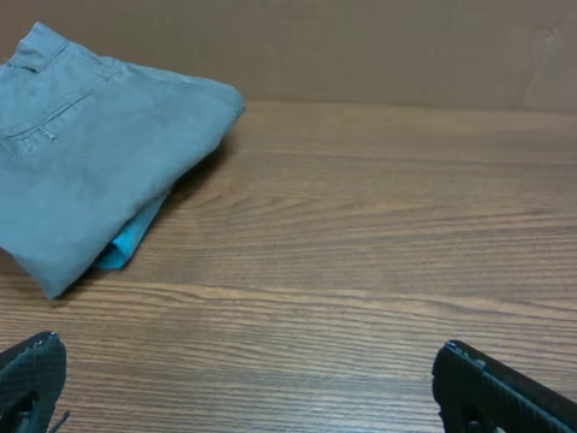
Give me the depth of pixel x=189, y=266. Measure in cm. Roughly 31.6 centimeters.
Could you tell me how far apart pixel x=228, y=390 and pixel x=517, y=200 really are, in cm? Straight line: 35.7 centimeters.
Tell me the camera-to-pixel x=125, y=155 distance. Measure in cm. It's roughly 31.5 centimeters from the lens.
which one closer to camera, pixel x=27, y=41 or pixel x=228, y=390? The closer one is pixel x=228, y=390.
